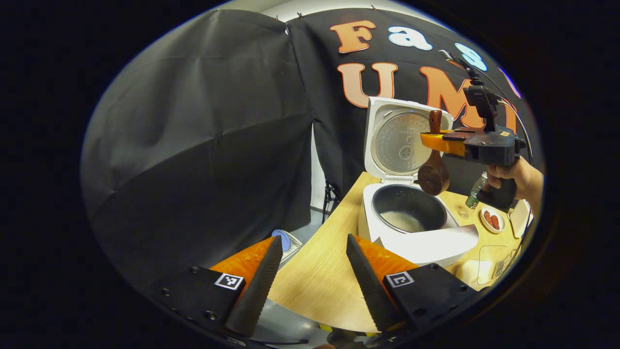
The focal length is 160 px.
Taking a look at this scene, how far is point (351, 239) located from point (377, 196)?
0.26 meters

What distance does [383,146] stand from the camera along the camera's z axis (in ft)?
1.17

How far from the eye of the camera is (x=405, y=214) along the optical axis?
0.41 m

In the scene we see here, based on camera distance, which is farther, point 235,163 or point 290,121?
point 290,121

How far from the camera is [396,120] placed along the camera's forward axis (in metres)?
0.30

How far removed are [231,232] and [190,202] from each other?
27.8 centimetres

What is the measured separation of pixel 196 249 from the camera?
43.8cm

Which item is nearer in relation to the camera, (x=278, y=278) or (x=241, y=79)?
(x=278, y=278)

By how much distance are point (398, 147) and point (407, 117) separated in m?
0.10

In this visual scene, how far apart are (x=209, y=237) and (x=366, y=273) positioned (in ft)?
2.12

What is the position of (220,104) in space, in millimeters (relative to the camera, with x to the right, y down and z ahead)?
(-298, -277, 397)

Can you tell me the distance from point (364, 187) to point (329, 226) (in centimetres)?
31.0

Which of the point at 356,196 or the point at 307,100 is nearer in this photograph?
the point at 356,196

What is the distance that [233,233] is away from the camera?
2.017ft

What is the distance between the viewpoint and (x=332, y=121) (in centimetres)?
90.7

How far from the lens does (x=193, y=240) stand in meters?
0.42

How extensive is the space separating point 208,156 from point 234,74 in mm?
359

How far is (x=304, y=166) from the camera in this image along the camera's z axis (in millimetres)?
1046

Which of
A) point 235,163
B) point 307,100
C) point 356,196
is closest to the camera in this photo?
point 235,163

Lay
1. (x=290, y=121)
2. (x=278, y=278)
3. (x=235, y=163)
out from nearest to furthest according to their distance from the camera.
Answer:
(x=278, y=278) < (x=235, y=163) < (x=290, y=121)

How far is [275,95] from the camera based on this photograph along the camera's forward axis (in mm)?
616

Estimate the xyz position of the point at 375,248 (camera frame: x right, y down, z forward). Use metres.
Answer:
(0.054, 0.067, 0.109)

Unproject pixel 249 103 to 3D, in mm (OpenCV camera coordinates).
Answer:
(-236, -325, 503)
